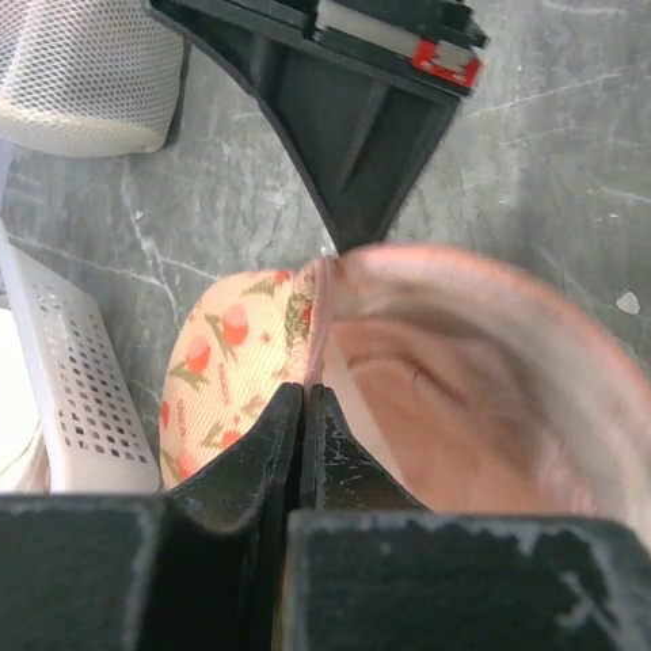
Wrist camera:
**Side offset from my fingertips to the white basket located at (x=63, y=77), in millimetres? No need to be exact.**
Just about 180 millimeters left.

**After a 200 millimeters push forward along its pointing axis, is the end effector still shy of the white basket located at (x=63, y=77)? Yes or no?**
Yes

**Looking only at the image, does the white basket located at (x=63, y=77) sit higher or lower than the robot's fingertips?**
The white basket located at (x=63, y=77) is higher in the image.

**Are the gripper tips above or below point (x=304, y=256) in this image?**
In the image, the gripper tips are below point (x=304, y=256).

